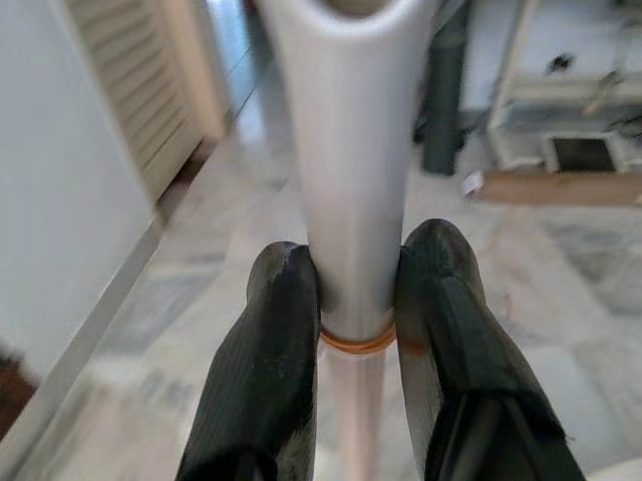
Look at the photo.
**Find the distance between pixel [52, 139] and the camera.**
roughly 864 millimetres

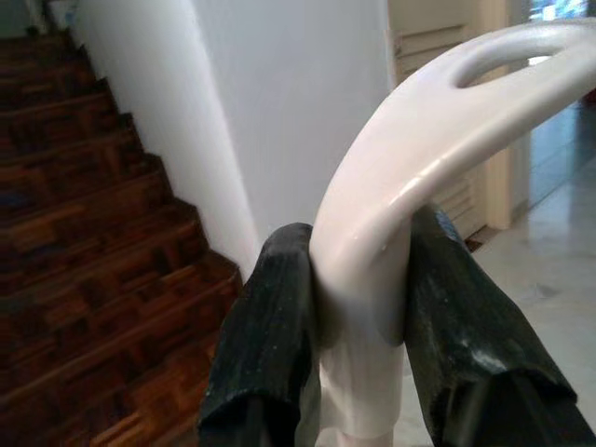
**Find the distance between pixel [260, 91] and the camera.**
roughly 890 millimetres

